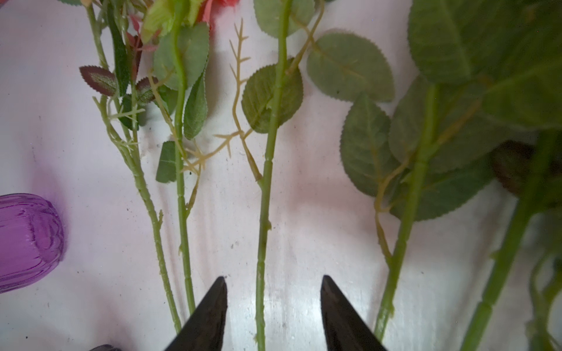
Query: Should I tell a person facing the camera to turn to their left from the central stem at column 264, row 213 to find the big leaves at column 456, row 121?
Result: yes
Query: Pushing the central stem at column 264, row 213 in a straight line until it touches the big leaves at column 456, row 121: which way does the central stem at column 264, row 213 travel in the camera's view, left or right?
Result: right
